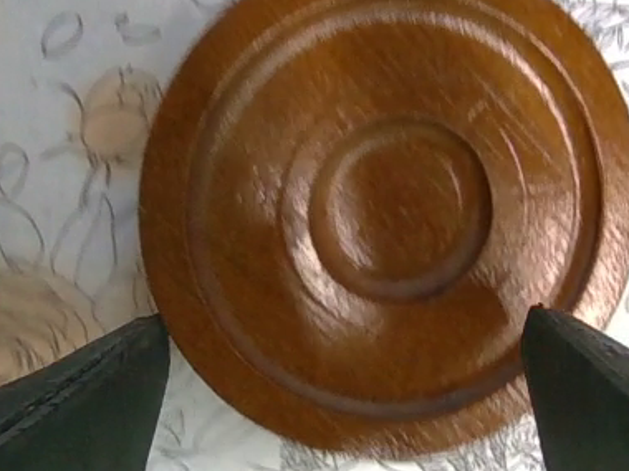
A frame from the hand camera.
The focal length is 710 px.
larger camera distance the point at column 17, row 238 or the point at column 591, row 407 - The point at column 17, row 238.
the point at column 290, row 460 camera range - 0.164 metres.
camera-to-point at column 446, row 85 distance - 0.149 metres.
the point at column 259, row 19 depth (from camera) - 0.143 metres.
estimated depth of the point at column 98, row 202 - 0.150 metres.
